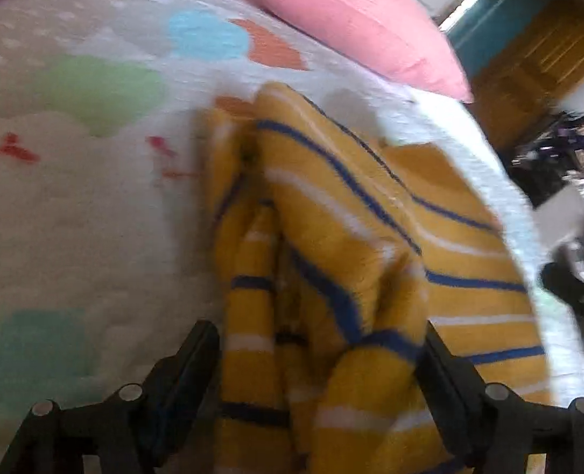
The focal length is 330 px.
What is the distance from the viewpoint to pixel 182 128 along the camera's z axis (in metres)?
0.190

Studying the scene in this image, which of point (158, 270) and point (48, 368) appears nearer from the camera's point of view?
point (48, 368)

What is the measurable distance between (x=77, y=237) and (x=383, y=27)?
47.2cm

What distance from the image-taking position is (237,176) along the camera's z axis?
149 mm

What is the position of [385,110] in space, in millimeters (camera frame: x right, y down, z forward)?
(120, -165, 397)

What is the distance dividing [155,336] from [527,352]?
0.182m

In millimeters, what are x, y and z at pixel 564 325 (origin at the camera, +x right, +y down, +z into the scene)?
(438, 145, 390)

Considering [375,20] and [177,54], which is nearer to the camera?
[177,54]

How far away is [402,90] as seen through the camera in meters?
0.533

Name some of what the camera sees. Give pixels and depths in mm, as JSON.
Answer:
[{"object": "wooden door", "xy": [538, 55], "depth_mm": 2010}, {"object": "pink pillow", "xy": [350, 12], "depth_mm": 385}]

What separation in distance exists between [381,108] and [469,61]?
3217 mm

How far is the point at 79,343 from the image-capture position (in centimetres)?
9.8

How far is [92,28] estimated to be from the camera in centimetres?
19.0

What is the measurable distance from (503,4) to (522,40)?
40.9 centimetres

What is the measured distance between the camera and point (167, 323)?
0.402ft

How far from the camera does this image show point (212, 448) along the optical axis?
102 mm

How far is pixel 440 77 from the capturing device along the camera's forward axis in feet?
1.513

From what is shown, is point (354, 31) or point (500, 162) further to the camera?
point (500, 162)
